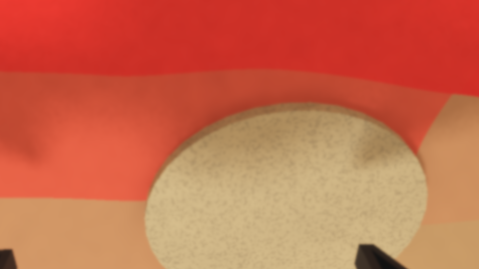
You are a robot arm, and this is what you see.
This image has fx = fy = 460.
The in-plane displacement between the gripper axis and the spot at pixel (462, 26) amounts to 75 mm to the right and 56 mm up.
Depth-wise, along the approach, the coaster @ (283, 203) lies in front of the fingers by 26 mm.
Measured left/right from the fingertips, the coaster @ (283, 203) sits 33 mm to the right.
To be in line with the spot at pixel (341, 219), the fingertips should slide 54 mm to the right.
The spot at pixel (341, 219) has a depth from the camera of 155 mm.
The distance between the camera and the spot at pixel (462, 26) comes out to 123 mm.
